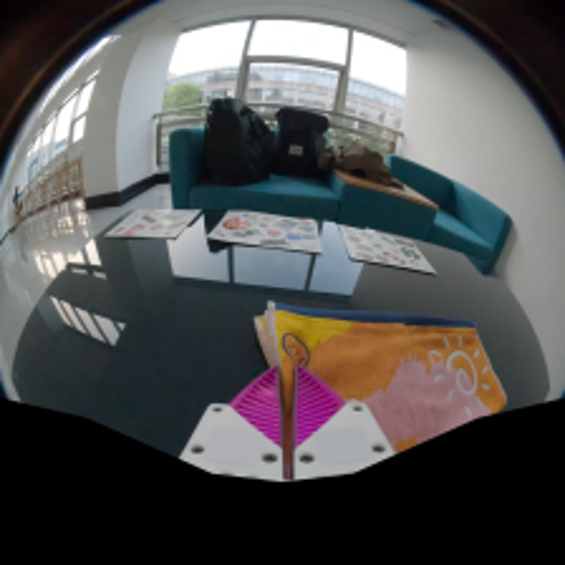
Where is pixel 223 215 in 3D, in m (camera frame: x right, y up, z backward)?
(-0.137, 0.152, -0.479)

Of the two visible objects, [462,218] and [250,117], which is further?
[462,218]

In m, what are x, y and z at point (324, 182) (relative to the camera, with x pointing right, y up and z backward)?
(0.206, 0.494, -1.014)

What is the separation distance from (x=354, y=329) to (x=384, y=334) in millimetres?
39

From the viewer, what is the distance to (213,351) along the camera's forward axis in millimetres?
211

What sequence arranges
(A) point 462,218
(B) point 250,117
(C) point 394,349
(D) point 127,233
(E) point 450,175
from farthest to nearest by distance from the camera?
(E) point 450,175, (A) point 462,218, (B) point 250,117, (D) point 127,233, (C) point 394,349

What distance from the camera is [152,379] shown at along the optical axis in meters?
0.172

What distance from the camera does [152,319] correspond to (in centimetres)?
23.0

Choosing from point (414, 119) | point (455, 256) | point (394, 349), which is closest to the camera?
point (394, 349)

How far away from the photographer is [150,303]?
0.247m

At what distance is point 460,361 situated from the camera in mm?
190

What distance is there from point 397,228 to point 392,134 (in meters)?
2.262

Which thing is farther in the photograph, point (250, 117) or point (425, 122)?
point (425, 122)

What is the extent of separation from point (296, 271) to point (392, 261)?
0.207 metres

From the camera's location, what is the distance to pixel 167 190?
2.277 m

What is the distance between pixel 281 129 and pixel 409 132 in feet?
6.231

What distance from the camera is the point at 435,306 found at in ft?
1.001

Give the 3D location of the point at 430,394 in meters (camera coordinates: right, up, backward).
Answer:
(0.150, -0.115, -0.163)

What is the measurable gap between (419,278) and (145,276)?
1.564ft

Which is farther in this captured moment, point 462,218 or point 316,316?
point 462,218

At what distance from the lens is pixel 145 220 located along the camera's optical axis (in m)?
0.439

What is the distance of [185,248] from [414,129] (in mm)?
2662

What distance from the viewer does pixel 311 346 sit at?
0.682ft
